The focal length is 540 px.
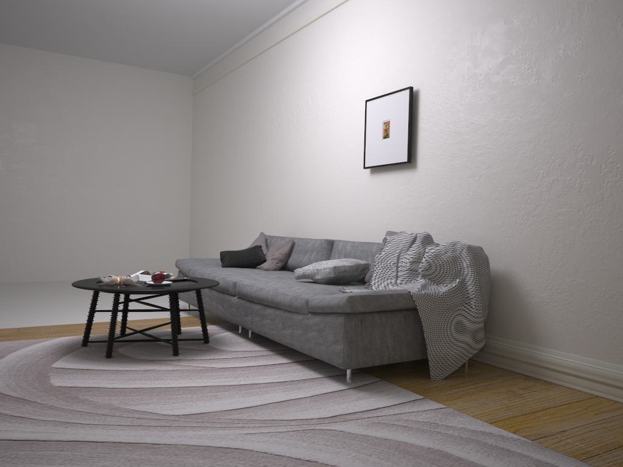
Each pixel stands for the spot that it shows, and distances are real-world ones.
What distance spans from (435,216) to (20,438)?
281 cm

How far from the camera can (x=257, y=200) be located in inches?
255

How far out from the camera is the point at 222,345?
3725 millimetres

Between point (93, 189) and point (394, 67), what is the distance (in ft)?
17.7

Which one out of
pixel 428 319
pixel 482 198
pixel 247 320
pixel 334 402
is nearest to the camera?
pixel 334 402

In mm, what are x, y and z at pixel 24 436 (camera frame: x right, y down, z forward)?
(-1174, 773, 2053)

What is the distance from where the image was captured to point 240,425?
2225 millimetres

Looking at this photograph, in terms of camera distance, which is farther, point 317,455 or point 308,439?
point 308,439

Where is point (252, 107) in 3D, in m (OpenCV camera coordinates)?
(-1.00, -1.57, 6.65)

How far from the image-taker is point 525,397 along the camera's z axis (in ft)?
9.00

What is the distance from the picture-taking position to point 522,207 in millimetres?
3247

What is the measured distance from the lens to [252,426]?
7.29ft

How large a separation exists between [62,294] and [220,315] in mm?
3000

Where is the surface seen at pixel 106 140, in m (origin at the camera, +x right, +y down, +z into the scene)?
(-3.35, -1.39, 7.95)

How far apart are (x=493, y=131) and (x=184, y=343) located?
251 centimetres

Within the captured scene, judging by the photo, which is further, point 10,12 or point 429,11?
point 10,12

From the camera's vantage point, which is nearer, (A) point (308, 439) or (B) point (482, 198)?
(A) point (308, 439)

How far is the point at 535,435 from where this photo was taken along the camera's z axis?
2.23m

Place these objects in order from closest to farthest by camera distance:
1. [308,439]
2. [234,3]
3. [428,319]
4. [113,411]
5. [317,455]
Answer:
[317,455] < [308,439] < [113,411] < [428,319] < [234,3]

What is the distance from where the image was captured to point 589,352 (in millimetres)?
2867

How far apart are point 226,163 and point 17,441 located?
561 centimetres

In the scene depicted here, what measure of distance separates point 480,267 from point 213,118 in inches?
219

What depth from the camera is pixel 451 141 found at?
375 cm
